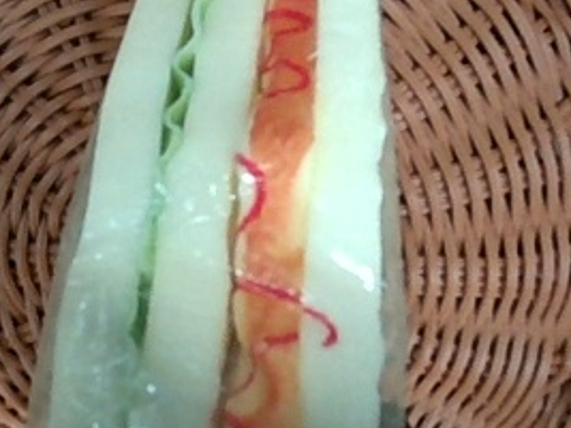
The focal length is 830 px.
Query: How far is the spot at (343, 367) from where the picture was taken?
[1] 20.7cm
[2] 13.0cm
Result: 2
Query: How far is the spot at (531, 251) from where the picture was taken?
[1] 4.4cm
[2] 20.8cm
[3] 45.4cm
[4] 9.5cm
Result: 2
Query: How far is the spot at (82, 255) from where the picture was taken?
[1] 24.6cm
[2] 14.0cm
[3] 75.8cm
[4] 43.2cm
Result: 2
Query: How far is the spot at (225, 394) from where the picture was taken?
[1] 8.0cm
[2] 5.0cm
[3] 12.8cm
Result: 3
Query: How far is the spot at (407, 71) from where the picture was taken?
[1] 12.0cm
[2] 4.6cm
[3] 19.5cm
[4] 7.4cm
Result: 3
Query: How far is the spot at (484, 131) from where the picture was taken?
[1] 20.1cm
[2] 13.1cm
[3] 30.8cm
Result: 1
